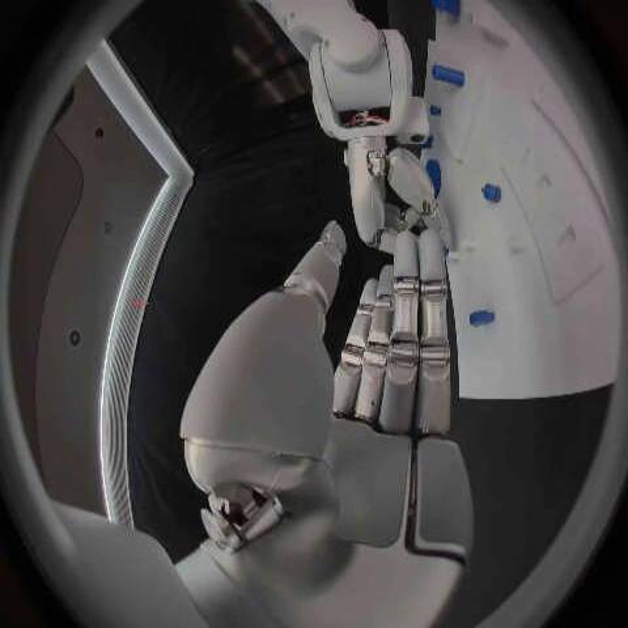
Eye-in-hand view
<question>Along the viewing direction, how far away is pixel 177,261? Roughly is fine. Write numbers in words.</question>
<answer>Ninety centimetres.</answer>
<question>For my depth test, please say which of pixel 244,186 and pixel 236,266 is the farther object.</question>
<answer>Pixel 244,186.</answer>
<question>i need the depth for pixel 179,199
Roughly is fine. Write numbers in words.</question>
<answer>One hundred eight centimetres.</answer>
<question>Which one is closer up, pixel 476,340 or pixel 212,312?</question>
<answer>Pixel 476,340.</answer>
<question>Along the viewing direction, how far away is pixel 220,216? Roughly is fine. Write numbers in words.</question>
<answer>Ninety-five centimetres.</answer>
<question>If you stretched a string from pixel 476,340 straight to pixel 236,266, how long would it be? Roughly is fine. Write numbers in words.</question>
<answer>Eighty-seven centimetres.</answer>
